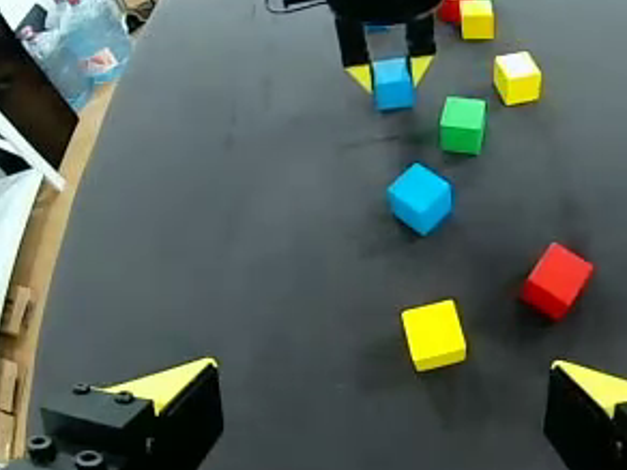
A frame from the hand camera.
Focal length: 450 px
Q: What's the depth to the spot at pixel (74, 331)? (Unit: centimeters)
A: 34.8 centimeters
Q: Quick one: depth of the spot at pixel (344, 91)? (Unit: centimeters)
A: 39.5 centimeters
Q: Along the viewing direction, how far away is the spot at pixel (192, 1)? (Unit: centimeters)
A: 58.8 centimeters
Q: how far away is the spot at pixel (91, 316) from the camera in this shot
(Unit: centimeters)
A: 35.1 centimeters
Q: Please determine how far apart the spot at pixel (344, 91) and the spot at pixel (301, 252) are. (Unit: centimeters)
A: 16.3 centimeters
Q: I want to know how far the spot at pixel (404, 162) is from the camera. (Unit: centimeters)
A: 33.8 centimeters
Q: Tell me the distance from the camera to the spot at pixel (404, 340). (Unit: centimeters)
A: 27.2 centimeters
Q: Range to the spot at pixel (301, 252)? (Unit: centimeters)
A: 32.4 centimeters
